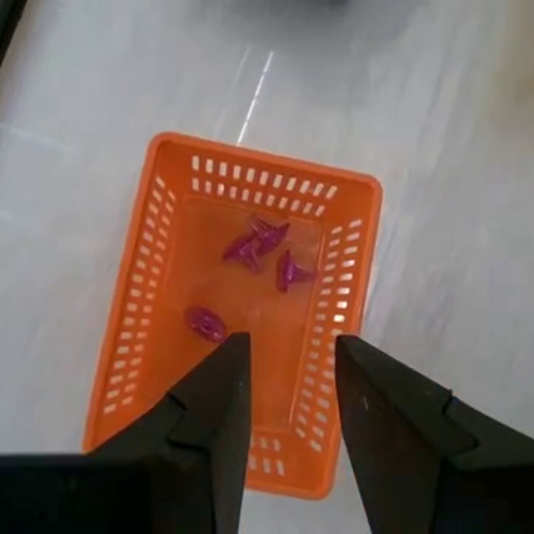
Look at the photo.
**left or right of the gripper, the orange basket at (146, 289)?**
left

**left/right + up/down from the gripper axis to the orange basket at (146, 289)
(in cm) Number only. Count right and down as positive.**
(-6.5, 3.8)

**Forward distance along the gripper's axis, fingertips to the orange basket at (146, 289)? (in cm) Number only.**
13.4

